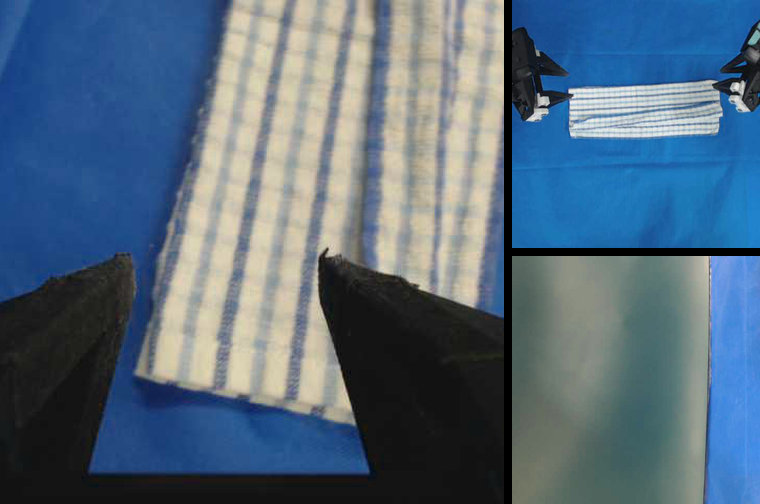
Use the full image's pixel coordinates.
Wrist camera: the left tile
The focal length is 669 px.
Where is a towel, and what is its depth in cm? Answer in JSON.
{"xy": [300, 189], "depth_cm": 27.6}
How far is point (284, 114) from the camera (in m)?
0.29
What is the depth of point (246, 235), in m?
0.27
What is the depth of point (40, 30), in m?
0.29
